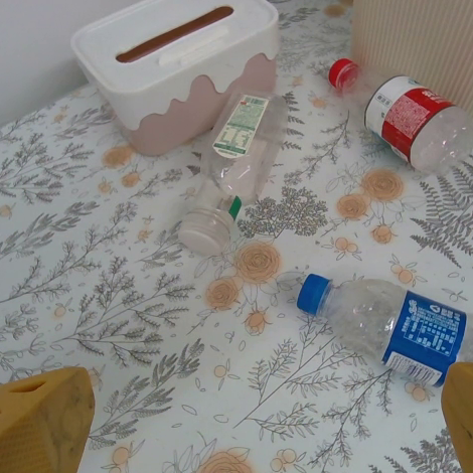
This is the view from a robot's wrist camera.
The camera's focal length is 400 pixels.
1. Compute the up-down displacement of the tissue box at (x=168, y=56) from the gripper's pointing axis in the tool frame. (Unit: inches)
up by 2.6
2. Is the blue-capped bottle less than 3.3 inches from where the fingers end?
no
3. Depth of the tissue box at (x=168, y=56) from the viewer, in inches? Digits only.
14.5
